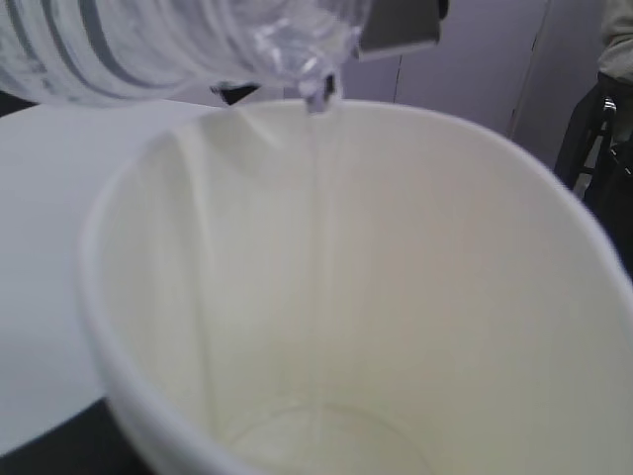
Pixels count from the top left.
Query: Which is farther from the spot the photo was taken from, point 575,31 or point 45,202?
A. point 575,31 B. point 45,202
Result: A. point 575,31
Query: How far back from the lens is point 626,86?
A. 40 cm B. 86 cm C. 19 cm
Result: B. 86 cm
Query: Estimate the camera's range to point 620,85.
A. 154 cm B. 86 cm C. 49 cm
Result: B. 86 cm
